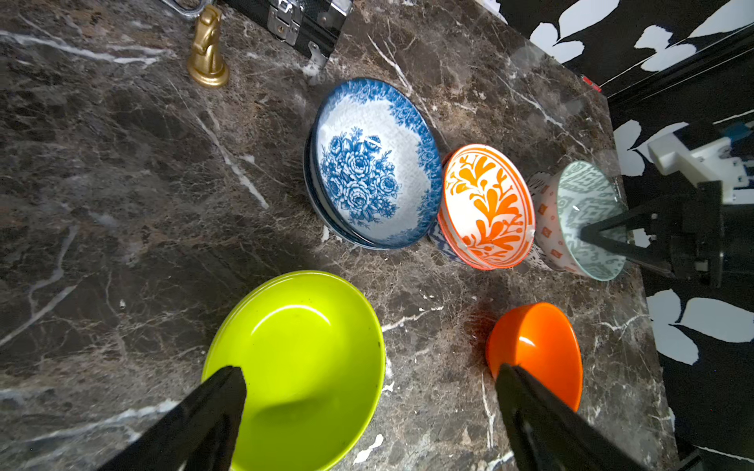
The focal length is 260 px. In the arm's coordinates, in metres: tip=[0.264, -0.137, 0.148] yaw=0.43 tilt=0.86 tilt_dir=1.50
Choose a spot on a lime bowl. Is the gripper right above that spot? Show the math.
Lime bowl: at (299, 334)
Going straight down, the gripper lands at: (290, 338)
Error right in the picture ≈ 0.007 m
Error up in the picture ≈ 0.002 m
Picture right, in the arm's axes = (cos(yaw), sin(yaw)) = (cos(0.43), sin(0.43)) = (0.909, 0.417)
Picture up, in the arm's axes = (-sin(yaw), cos(yaw)) = (-0.417, 0.909)
Move = error right × picture right + error up × picture up = 0.007 × (0.909, 0.417) + 0.002 × (-0.417, 0.909) = (0.006, 0.005) m
Target = tip + move = (0.264, -0.137) + (0.006, 0.005) = (0.270, -0.132) m
Length of the move = √(0.006² + 0.005²) = 0.008 m
Lined up (within 0.02 m)? 0.008 < 0.02, so yes
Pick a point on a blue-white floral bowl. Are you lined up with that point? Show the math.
Blue-white floral bowl: at (375, 156)
Going straight down, the gripper lands at: (290, 338)
Error right in the picture ≈ 0.059 m
Error up in the picture ≈ 0.146 m
Picture right, in the arm's axes = (cos(yaw), sin(yaw)) = (cos(0.43), sin(0.43)) = (0.909, 0.417)
Picture up, in the arm's axes = (-sin(yaw), cos(yaw)) = (-0.417, 0.909)
Move = error right × picture right + error up × picture up = 0.059 × (0.909, 0.417) + 0.146 × (-0.417, 0.909) = (-0.007, 0.157) m
Target = tip + move = (0.264, -0.137) + (-0.007, 0.157) = (0.257, 0.020) m
Length of the move = √((-0.007)² + 0.157²) = 0.157 m
Lined up (within 0.02 m)? 0.157 ≥ 0.02, so no
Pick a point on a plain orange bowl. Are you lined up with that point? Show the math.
Plain orange bowl: at (532, 340)
Going straight down, the gripper lands at: (290, 338)
Error right in the picture ≈ 0.277 m
Error up in the picture ≈ -0.017 m
Picture right, in the arm's axes = (cos(yaw), sin(yaw)) = (cos(0.43), sin(0.43)) = (0.909, 0.417)
Picture up, in the arm's axes = (-sin(yaw), cos(yaw)) = (-0.417, 0.909)
Move = error right × picture right + error up × picture up = 0.277 × (0.909, 0.417) + (-0.017) × (-0.417, 0.909) = (0.259, 0.100) m
Target = tip + move = (0.264, -0.137) + (0.259, 0.100) = (0.523, -0.037) m
Length of the move = √(0.259² + 0.100²) = 0.278 m
Lined up (within 0.02 m)? 0.278 ≥ 0.02, so no
